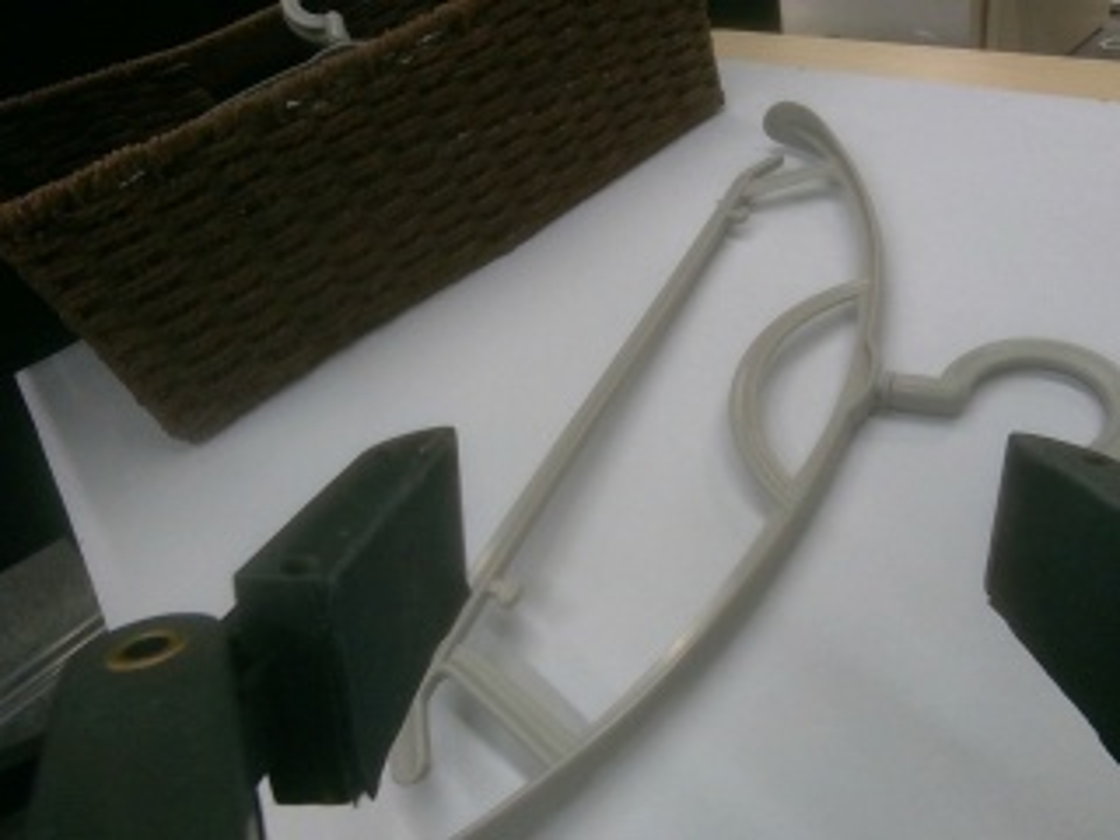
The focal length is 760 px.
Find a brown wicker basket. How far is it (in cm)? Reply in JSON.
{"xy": [229, 218], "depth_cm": 33.6}
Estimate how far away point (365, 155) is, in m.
0.362
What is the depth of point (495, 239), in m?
0.418
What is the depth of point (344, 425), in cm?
34.4
